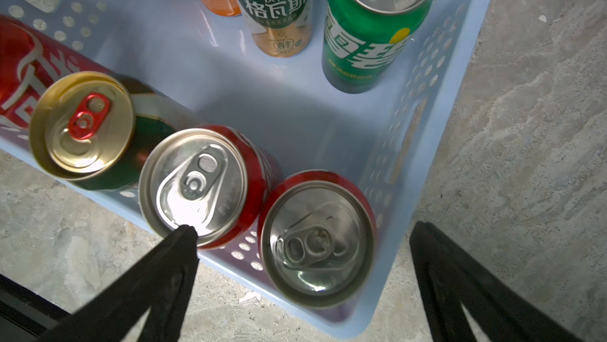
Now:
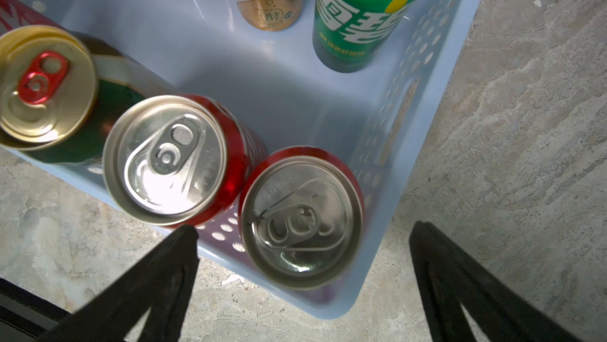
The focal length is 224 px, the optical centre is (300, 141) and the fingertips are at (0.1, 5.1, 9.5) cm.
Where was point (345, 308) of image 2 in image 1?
[361, 327]
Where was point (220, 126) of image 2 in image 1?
[240, 154]
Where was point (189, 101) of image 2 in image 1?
[213, 132]
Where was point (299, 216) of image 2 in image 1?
[315, 237]
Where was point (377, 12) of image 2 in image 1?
[382, 43]
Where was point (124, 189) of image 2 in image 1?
[156, 213]
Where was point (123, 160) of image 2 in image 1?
[156, 187]
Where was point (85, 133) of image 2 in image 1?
[123, 163]
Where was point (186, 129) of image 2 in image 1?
[210, 158]
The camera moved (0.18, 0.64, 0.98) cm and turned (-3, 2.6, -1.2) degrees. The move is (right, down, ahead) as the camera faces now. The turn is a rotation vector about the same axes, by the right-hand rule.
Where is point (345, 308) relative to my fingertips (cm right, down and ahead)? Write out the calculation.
Match in image 1: (361, 327)
Lens distortion: small
Corrected for the turn = (361, 327) rotated by (3, -2.6, 1.2) degrees = (344, 307)
Shift in x = 344 - 345 = -1 px, too small to triangulate
Estimated depth ≈ 13.1 cm
Right of the camera ≈ 2.6 cm
Down from the camera ≈ 9.1 cm
Offset = (right, down, depth) - fingertips = (2.6, 9.1, 13.1) - (0.1, 5.1, 9.5) = (2.5, 4.0, 3.6) cm
Between the fingers? no
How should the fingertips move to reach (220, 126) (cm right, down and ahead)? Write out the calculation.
Match in image 1: (240, 154)
Lens distortion: small, but non-square pixels can throw off triangulation
Estimated depth ≈ 11.0 cm
Right of the camera = (x - centre x) × depth / focal length = (220 - 300) × 11.0 / 224 = -3.9 cm
Down from the camera = (y - centre y) × depth / focal length = (126 - 141) × 11.0 / 224 = -0.7 cm
Offset = (right, down, depth) - fingertips = (-3.9, -0.7, 11.0) - (0.1, 5.1, 9.5) = (-4.0, -5.8, 1.5) cm
Between the fingers? no
